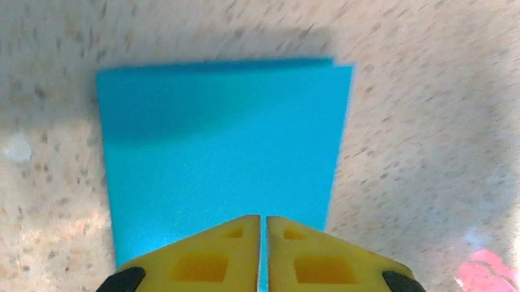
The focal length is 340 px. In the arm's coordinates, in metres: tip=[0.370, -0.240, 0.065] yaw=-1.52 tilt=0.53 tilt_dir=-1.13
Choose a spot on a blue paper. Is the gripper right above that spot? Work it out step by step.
Blue paper: pixel (212, 143)
Spot straight below the gripper: (203, 165)
Offset right in the picture ≈ 0.004 m
Offset up in the picture ≈ 0.009 m
Picture right, in the arm's axes = (cos(yaw), sin(yaw)) = (cos(-1.52), sin(-1.52)) = (0.051, -0.999)
Picture up, in the arm's axes = (-sin(yaw), cos(yaw)) = (0.999, 0.051)
Move = offset right · picture right + offset up · picture up = 0.004 · (0.051, -0.999) + 0.009 · (0.999, 0.051) = (0.009, -0.004) m
Goal = tip + move = (0.370, -0.240) + (0.009, -0.004) = (0.379, -0.244) m
Distance to move = √(0.009² + (-0.004)²) = 0.010 m
Lined up (within 0.02 m)? 0.010 < 0.02, so yes
